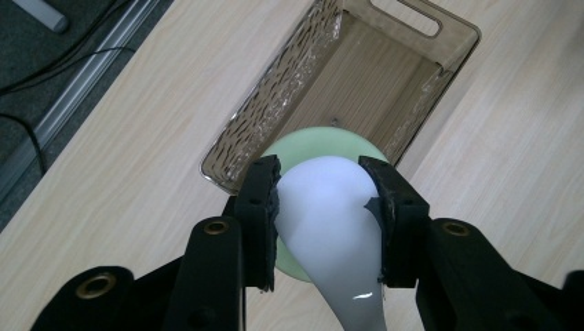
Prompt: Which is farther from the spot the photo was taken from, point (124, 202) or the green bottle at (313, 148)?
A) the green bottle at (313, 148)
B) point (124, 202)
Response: B

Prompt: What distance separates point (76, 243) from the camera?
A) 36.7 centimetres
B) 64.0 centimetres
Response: A

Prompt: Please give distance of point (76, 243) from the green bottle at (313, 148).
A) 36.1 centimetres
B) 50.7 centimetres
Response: A

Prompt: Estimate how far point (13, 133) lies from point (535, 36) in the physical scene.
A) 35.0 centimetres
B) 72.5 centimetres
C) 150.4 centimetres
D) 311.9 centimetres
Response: C

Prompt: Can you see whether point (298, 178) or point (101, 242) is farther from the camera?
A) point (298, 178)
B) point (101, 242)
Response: B

